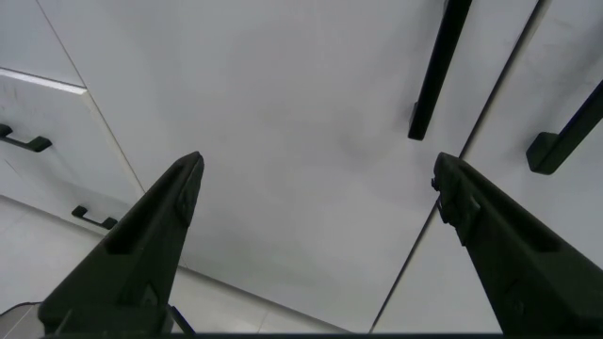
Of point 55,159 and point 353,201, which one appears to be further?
point 55,159

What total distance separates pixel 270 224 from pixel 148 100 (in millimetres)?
204

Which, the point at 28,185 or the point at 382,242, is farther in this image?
the point at 28,185

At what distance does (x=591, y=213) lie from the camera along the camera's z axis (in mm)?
230

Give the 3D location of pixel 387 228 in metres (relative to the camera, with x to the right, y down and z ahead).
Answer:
(0.093, 0.063, 0.324)

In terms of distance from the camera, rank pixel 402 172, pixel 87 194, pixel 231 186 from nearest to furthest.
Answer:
pixel 402 172, pixel 231 186, pixel 87 194

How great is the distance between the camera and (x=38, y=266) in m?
0.675

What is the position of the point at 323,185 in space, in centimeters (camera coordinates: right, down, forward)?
(2.5, 1.7, 31.2)

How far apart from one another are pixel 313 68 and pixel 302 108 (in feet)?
0.125

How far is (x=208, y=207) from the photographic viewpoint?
0.427 metres

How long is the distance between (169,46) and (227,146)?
4.25 inches

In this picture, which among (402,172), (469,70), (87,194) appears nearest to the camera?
(469,70)

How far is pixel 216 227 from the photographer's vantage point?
18.28 inches

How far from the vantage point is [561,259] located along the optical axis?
7.2cm

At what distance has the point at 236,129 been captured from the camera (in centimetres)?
29.7

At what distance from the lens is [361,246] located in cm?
36.3

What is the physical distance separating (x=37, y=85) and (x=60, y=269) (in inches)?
19.45

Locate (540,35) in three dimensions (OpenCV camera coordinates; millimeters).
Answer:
(131, -72, 165)

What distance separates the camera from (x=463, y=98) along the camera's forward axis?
0.666ft

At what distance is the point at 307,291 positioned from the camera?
0.508 metres

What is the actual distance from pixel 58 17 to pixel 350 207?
323 millimetres

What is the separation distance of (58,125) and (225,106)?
0.289m

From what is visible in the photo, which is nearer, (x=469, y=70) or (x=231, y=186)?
(x=469, y=70)
